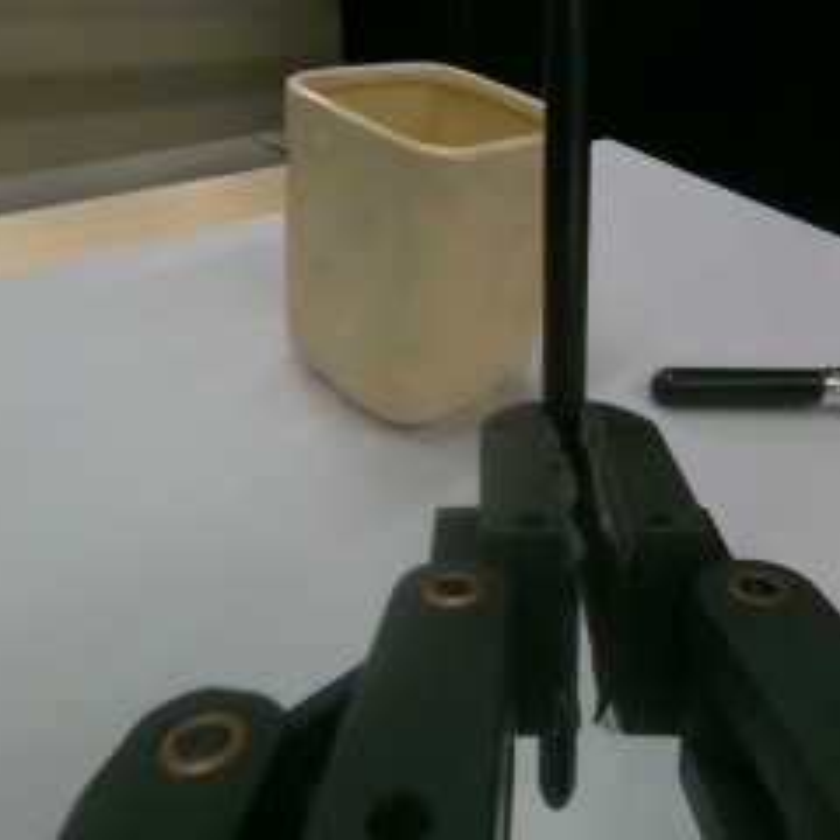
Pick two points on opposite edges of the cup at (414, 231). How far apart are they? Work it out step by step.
Actual span: about 13.6 cm
Edge pixels: (414, 64), (414, 425)
Apparent span = 425 - 64 = 361 px
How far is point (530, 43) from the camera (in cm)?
120.6
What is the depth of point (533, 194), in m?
0.25
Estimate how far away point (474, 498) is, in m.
0.26
